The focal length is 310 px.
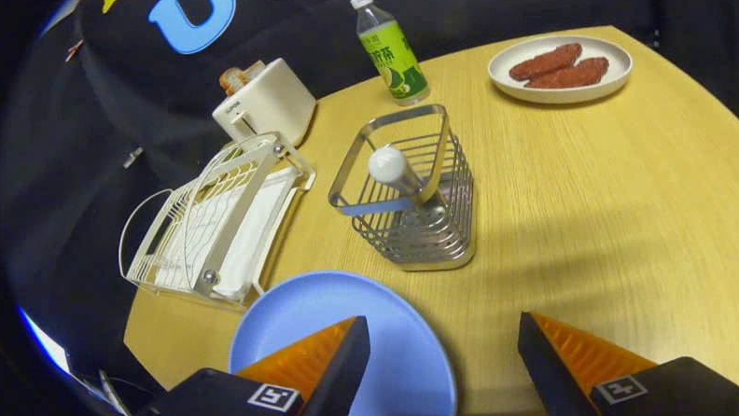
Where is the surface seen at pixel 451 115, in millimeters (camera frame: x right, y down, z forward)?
(104, -142, 377)

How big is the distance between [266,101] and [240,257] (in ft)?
0.964

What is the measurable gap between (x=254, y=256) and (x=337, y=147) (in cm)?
23.7

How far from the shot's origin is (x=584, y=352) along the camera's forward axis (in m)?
0.081

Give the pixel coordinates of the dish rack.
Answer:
(213, 229)

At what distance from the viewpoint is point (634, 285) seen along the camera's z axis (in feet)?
0.439

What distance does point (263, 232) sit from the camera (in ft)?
1.226

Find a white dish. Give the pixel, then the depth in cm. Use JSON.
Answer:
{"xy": [560, 71], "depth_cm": 29.9}

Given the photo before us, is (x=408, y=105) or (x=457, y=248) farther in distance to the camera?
(x=408, y=105)

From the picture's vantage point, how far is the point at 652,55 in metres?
0.248

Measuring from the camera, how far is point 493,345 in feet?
0.559

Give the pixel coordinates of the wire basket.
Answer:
(411, 192)

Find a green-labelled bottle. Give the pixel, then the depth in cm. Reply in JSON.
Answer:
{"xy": [392, 52], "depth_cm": 38.6}

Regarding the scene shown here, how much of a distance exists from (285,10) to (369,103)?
15.05 inches

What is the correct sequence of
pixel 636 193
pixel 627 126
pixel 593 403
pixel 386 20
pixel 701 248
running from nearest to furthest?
1. pixel 593 403
2. pixel 701 248
3. pixel 636 193
4. pixel 627 126
5. pixel 386 20

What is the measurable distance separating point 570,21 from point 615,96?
1.488 feet

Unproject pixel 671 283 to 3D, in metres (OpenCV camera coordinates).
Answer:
(0.186, 0.060, 0.116)

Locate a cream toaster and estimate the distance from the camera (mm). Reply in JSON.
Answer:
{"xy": [267, 102], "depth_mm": 481}

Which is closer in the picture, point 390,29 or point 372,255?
point 372,255

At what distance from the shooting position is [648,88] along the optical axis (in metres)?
0.220

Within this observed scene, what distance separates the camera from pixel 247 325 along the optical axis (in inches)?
9.93

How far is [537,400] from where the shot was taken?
0.418 ft

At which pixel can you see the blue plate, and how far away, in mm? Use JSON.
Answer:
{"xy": [385, 374], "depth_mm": 188}
